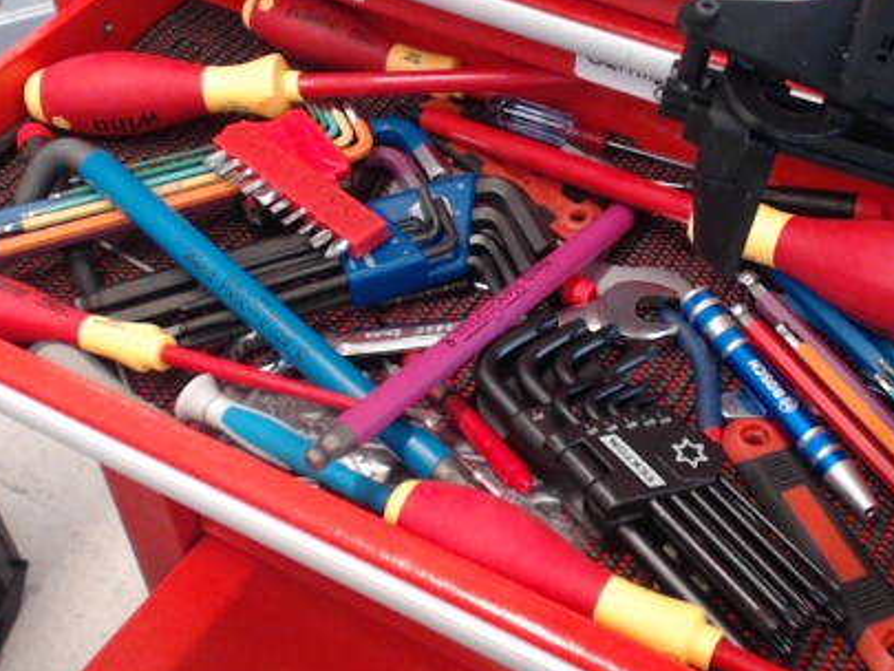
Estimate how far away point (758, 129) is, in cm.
29.1
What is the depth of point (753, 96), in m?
0.290
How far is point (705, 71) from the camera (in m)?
0.295
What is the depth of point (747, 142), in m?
0.288
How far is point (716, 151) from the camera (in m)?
0.293
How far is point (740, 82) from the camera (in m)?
0.289
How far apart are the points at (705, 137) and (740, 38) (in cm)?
2.3
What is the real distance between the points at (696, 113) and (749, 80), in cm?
1.5
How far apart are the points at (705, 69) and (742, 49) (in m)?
0.016
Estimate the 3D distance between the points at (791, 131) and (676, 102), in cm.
2.6
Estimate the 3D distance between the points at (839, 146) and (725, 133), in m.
0.027
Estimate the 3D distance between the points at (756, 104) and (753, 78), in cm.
0.6
